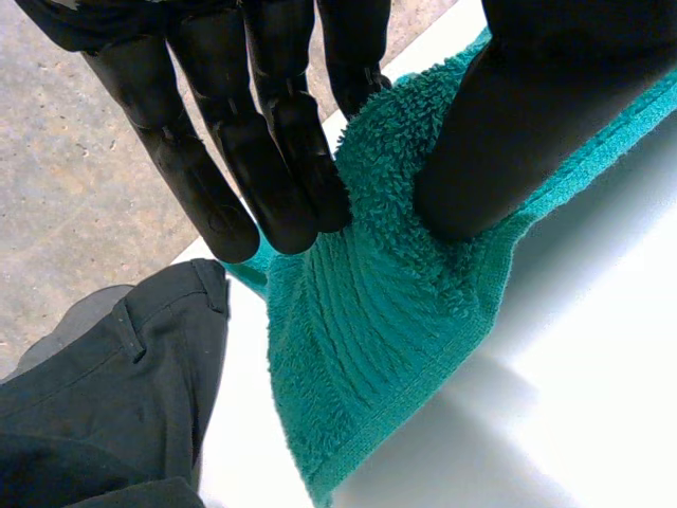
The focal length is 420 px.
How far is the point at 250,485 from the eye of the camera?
0.193 m

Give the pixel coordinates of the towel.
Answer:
[371,340]

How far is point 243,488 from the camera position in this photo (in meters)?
0.193

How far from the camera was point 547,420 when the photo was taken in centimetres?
15.1

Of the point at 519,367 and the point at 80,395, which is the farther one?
the point at 80,395

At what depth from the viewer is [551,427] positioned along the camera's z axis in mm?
149

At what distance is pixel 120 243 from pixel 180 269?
0.833ft

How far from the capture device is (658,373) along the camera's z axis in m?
0.145

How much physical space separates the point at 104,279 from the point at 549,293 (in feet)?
1.686

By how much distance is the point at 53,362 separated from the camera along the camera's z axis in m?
0.306

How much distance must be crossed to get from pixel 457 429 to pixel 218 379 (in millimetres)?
157

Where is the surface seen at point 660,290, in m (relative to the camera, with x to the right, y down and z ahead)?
(0.127, 0.013, 0.163)

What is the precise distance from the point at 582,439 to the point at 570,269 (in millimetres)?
77

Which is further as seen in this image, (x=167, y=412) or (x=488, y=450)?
(x=167, y=412)

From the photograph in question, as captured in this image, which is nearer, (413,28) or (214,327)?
(214,327)

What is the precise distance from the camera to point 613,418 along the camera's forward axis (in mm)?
142

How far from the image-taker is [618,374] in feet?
0.493

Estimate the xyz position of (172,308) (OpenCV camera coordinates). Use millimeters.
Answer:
(-119, 36, 296)
